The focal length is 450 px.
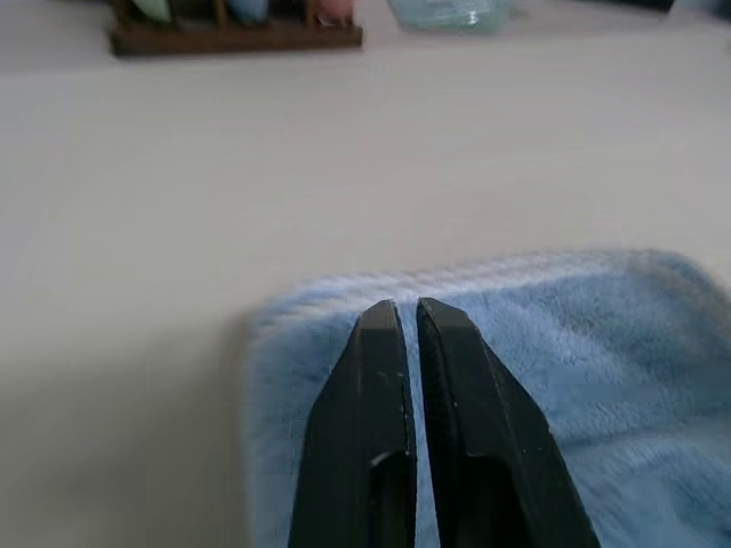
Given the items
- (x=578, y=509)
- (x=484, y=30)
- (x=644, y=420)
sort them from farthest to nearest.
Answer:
(x=484, y=30)
(x=644, y=420)
(x=578, y=509)

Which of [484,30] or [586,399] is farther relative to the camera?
[484,30]

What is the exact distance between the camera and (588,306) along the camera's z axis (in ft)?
0.486

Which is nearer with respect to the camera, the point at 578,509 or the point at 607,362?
the point at 578,509

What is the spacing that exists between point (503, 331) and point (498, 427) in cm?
8.0

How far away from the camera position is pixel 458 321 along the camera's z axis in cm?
8.2

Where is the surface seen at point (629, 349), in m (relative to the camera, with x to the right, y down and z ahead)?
(0.084, 0.024, 0.143)

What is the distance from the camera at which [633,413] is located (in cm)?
13.2

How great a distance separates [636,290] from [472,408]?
0.121m

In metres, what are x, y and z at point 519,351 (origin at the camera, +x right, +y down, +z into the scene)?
(0.046, 0.023, 0.136)

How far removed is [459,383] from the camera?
68mm

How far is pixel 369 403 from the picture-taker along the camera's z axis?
64 millimetres

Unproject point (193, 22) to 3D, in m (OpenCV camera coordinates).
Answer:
(-0.143, -0.212, 0.373)

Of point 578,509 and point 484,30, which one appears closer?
point 578,509

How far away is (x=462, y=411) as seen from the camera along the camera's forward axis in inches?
2.49

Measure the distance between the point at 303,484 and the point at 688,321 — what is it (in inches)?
5.88

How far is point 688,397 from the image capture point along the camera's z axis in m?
0.138

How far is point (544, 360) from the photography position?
0.136 m

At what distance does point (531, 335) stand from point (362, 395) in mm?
90

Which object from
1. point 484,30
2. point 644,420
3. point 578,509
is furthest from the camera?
point 484,30

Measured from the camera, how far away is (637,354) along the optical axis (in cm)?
14.2

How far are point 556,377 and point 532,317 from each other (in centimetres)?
2.0
